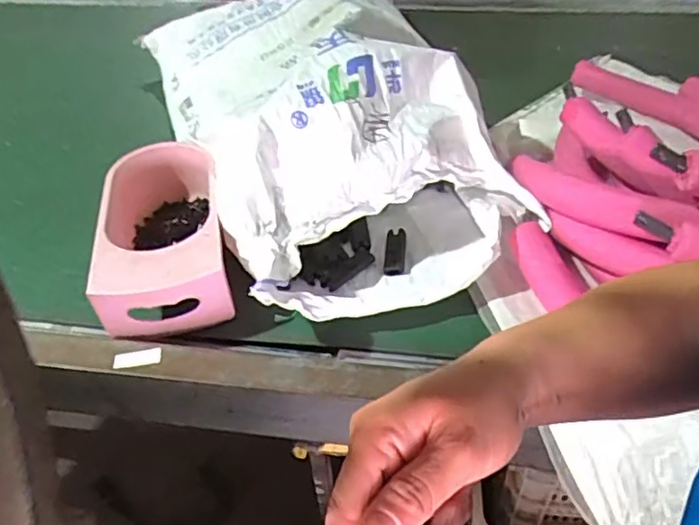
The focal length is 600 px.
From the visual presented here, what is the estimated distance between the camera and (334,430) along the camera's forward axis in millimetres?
702

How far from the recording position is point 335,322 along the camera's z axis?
0.711m

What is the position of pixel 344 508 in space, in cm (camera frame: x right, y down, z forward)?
(-0.2, 10.4, 25.4)

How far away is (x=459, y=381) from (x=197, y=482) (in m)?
1.499

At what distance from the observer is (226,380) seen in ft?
2.192

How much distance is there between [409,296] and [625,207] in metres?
0.266

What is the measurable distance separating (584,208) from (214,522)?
135.7cm

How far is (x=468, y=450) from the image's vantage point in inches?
10.29

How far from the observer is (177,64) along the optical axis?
110.0 centimetres

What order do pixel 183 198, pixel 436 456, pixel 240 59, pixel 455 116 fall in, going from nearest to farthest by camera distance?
1. pixel 436 456
2. pixel 455 116
3. pixel 183 198
4. pixel 240 59

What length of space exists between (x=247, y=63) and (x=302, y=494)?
1.193 m

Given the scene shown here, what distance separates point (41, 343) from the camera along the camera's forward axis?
70.7cm

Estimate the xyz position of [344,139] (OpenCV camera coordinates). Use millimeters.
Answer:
(-5, -149, 733)

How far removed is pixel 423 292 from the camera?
2.391 ft

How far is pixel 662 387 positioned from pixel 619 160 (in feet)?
1.607

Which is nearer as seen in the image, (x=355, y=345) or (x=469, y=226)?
(x=355, y=345)

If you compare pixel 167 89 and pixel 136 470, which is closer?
pixel 167 89

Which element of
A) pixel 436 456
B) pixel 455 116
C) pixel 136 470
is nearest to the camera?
pixel 436 456

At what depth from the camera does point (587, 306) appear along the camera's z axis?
0.356m

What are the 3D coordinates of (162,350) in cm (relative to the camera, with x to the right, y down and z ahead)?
(-21.5, 10.1, 69.4)

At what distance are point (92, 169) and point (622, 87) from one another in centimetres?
103.5

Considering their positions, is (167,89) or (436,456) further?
(167,89)

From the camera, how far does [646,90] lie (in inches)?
47.00
